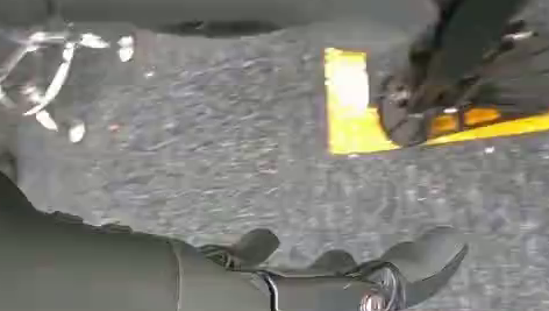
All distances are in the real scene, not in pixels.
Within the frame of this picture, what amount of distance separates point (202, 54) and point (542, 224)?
66.3 cm

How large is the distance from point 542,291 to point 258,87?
0.558 metres

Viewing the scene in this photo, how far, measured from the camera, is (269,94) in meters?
0.889

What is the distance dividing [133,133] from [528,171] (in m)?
0.755

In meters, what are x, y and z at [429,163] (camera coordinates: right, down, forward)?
(0.223, 0.012, 0.704)

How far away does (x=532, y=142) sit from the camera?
629mm

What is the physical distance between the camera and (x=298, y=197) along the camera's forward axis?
83.4cm

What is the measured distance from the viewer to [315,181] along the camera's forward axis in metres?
0.819

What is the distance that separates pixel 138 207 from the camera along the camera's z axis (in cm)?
103.3

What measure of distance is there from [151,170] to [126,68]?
0.228 metres

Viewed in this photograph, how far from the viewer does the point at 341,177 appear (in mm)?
794

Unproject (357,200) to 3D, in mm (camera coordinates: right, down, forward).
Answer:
(131, 71, 775)

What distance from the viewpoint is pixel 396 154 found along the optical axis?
743 mm

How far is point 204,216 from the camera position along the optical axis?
0.940 meters

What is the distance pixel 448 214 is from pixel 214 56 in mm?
522

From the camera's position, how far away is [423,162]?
71.3 centimetres

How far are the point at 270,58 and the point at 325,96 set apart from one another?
13.1cm

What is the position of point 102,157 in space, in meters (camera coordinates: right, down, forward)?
(-0.357, 0.008, 1.102)
